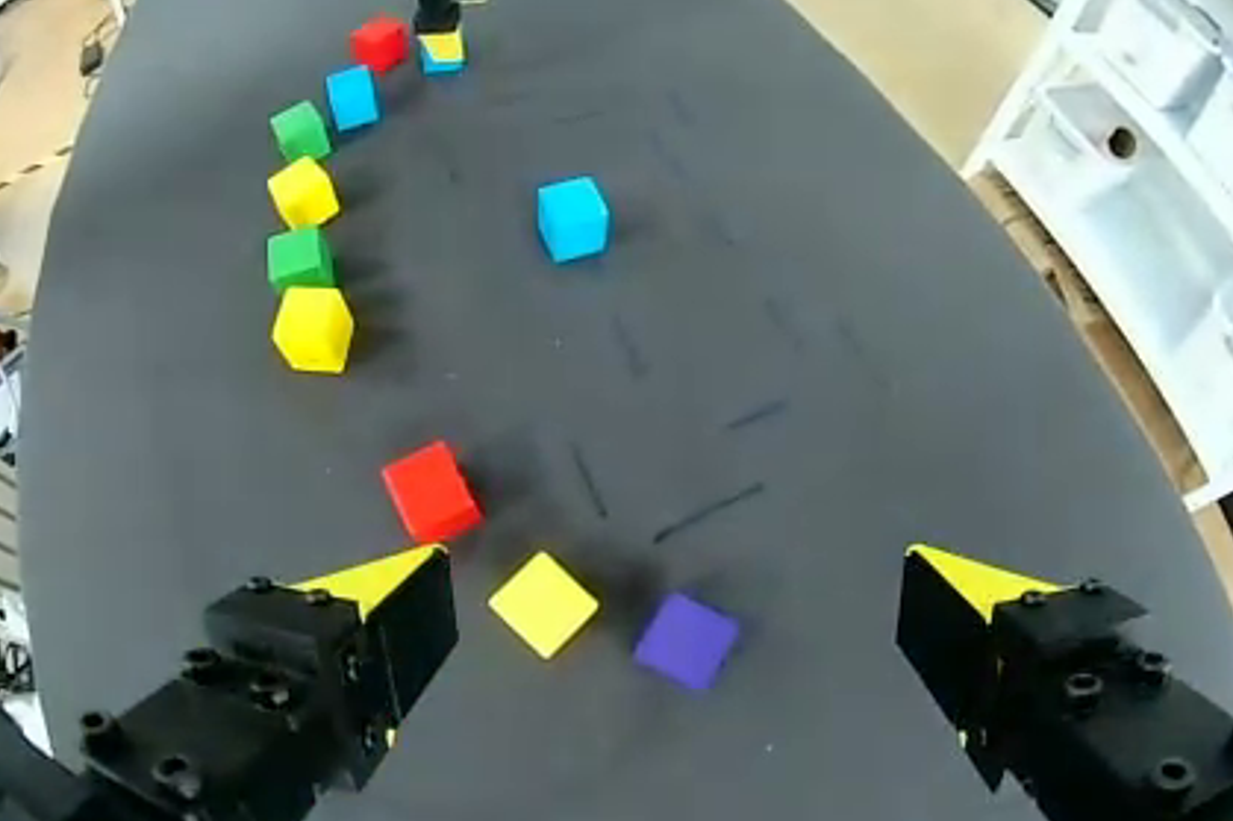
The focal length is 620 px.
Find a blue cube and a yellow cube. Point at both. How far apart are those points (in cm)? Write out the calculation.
Blue cube: pixel (572, 210), depth ≈ 31.3 cm
Yellow cube: pixel (539, 601), depth ≈ 21.2 cm
Offset across the image ≈ 16.5 cm
Depth offset = 31.3 - 21.2 = 10.1 cm
Distance = √(offset across the image² + depth offset²) = √(16.5² + 10.1²) = 19.3 cm
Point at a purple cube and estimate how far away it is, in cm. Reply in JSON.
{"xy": [690, 637], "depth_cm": 21.5}
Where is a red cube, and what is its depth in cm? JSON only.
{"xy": [428, 489], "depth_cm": 22.6}
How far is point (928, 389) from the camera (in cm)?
33.2
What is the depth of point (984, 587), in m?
0.087
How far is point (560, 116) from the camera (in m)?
0.394
